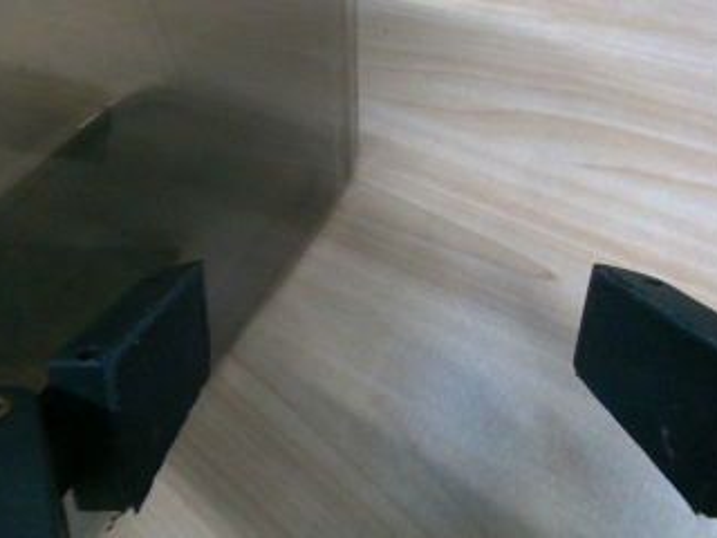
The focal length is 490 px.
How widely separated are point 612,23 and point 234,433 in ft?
0.71

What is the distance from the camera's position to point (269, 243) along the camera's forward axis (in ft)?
0.51

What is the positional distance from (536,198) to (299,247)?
0.256ft

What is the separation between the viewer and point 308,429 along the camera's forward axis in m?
0.12

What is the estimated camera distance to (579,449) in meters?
0.12

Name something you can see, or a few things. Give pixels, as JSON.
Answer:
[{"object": "box wall", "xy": [95, 144]}]

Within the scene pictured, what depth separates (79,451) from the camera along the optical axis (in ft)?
0.20

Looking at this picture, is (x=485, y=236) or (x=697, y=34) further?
(x=697, y=34)

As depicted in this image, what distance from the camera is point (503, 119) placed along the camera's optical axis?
7.09 inches

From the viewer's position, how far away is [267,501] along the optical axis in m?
0.12

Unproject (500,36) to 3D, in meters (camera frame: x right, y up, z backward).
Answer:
(0.061, 0.099, -0.209)

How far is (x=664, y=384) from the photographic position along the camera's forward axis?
0.07 m

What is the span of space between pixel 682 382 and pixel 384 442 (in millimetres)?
69

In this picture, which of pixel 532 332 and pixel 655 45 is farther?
pixel 655 45

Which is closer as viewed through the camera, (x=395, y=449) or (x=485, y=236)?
(x=395, y=449)

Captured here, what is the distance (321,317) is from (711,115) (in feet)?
0.50

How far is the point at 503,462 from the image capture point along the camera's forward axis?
115mm

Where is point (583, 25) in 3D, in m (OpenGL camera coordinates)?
(0.095, 0.103, -0.208)
